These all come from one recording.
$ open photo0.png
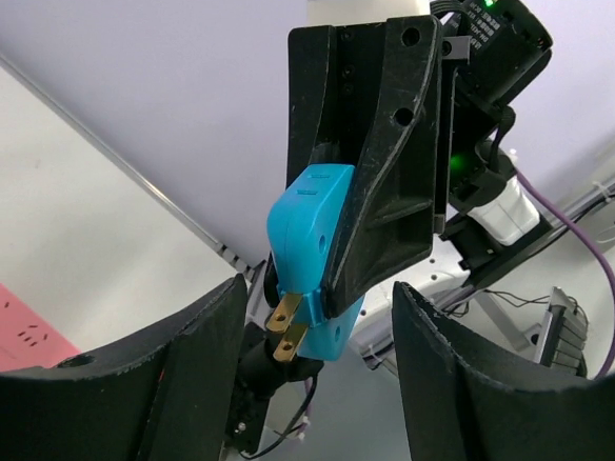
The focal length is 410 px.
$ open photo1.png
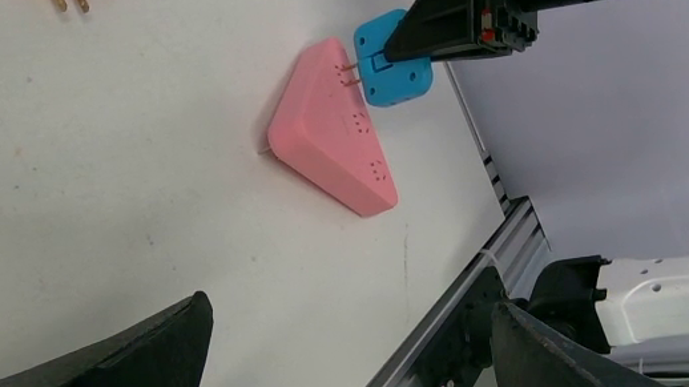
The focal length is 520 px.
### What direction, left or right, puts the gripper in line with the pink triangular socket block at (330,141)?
Confirmed: left.

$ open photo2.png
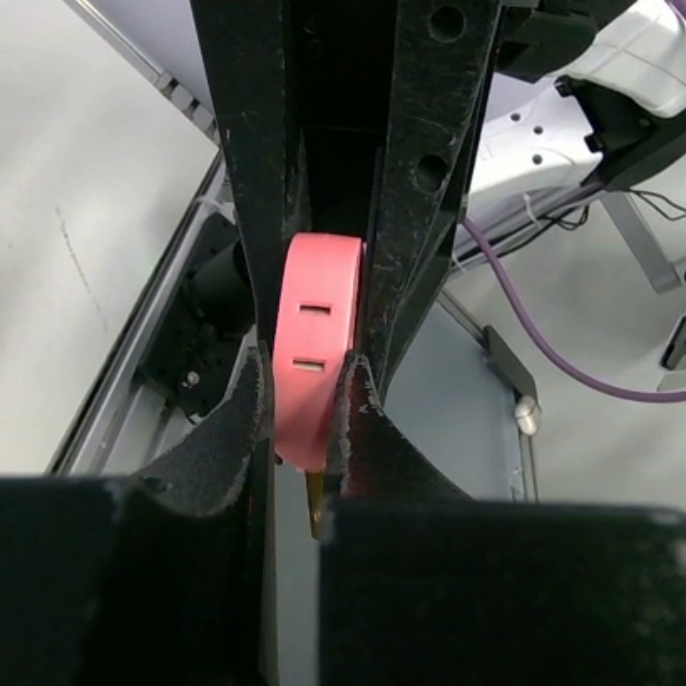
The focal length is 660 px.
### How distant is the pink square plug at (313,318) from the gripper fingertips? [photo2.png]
1.2 centimeters.

